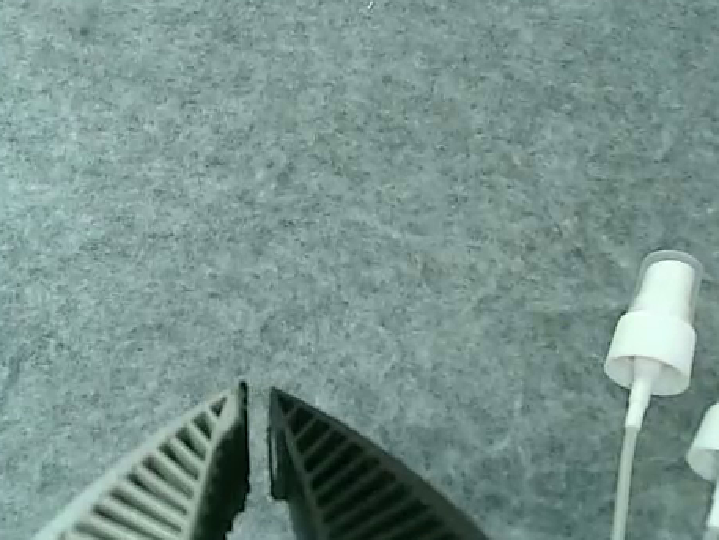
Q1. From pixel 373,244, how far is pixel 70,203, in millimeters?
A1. 93

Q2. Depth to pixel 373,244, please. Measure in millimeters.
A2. 214

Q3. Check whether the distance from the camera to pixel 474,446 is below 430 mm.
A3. Yep.

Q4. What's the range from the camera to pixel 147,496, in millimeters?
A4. 98

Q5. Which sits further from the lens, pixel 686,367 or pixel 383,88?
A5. pixel 383,88

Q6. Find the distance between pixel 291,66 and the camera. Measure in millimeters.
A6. 246

